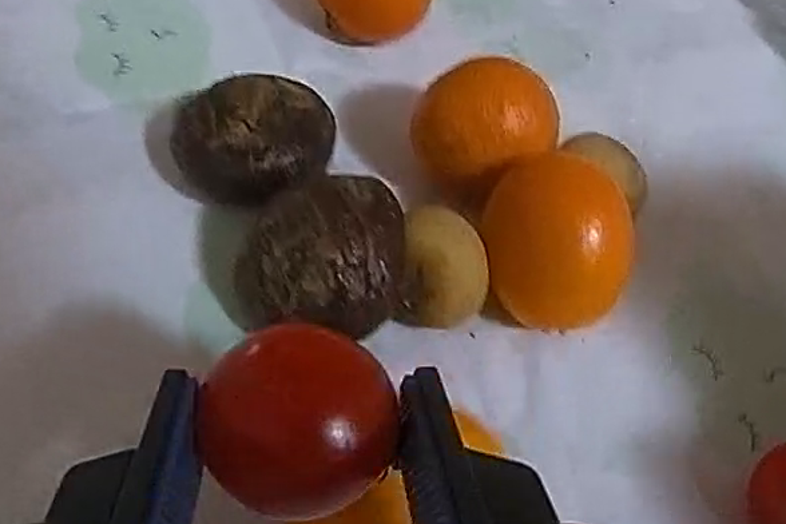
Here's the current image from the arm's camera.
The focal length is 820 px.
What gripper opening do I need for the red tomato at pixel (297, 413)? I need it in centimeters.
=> ~2.8 cm.
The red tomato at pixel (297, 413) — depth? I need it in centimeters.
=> ~10.5 cm.
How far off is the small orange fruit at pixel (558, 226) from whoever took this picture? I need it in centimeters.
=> ~17.7 cm.
